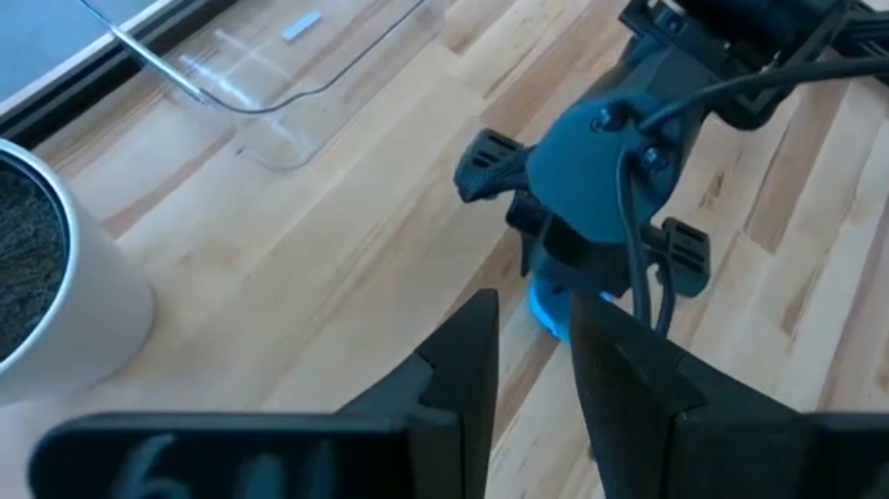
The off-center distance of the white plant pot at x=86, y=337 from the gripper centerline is 0.222 metres to the left.
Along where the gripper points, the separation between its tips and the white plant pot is 0.123 metres.
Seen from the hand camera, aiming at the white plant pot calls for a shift down.
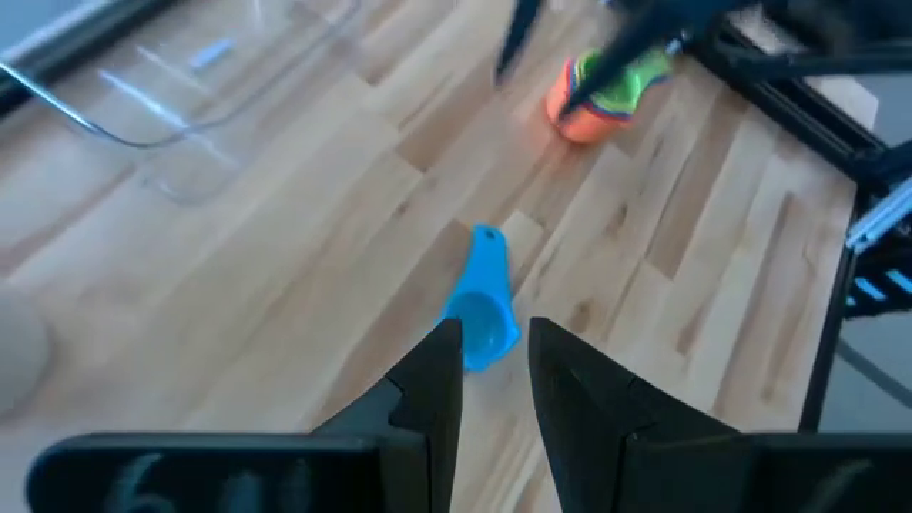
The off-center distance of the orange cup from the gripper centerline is 0.117 metres to the right.
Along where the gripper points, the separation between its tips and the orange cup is 0.384 metres.
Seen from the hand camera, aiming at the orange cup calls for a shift up.
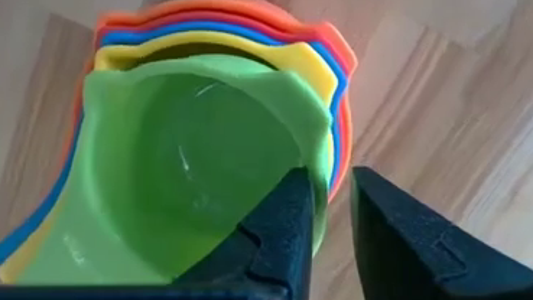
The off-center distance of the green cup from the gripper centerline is 0.037 metres to the left.
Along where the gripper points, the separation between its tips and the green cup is 0.042 metres.
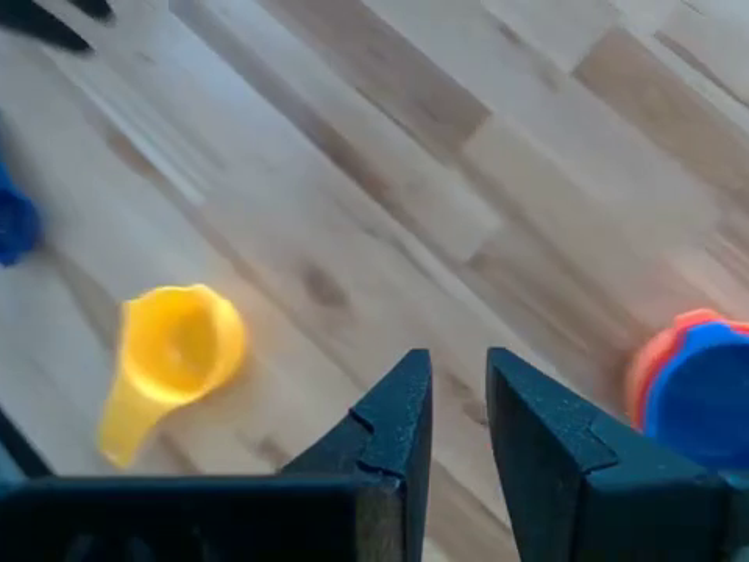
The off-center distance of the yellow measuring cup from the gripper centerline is 0.169 metres to the left.
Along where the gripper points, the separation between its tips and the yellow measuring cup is 0.207 metres.
